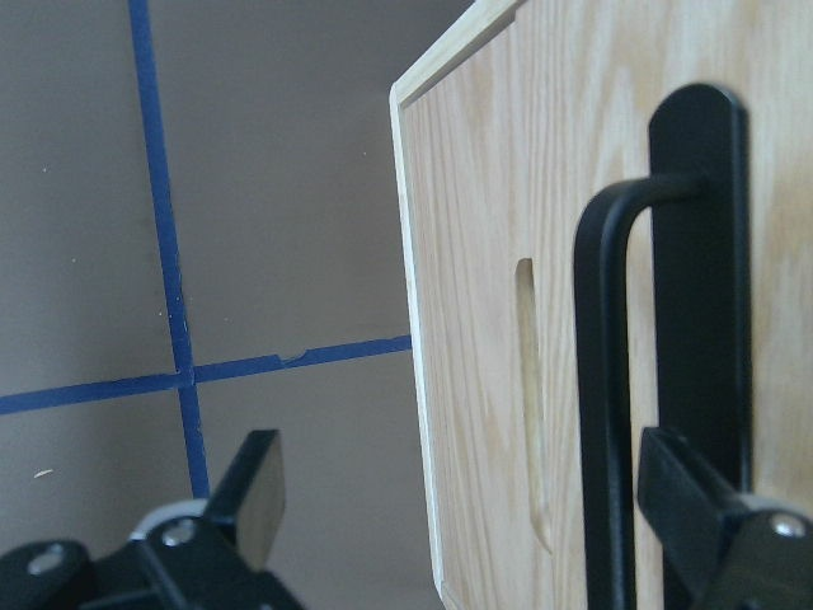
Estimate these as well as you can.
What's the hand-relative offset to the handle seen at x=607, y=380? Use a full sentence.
Measured from the fingertips in the gripper frame, the handle seen at x=607, y=380 lies 3.4 cm to the right, 2.4 cm up and 1.5 cm back.
